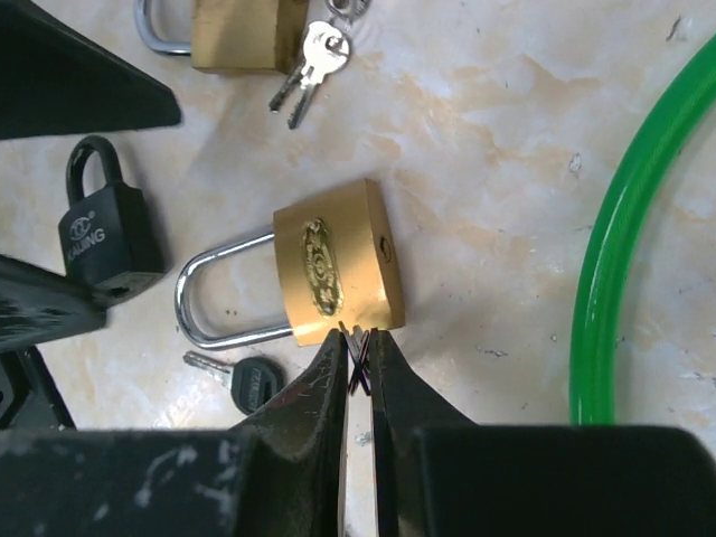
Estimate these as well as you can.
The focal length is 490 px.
the black padlock seen at (x=106, y=229) width, estimated (millimeters)	48
closer one (the black padlock seen at (x=106, y=229), the brass padlock seen at (x=335, y=263))	brass padlock
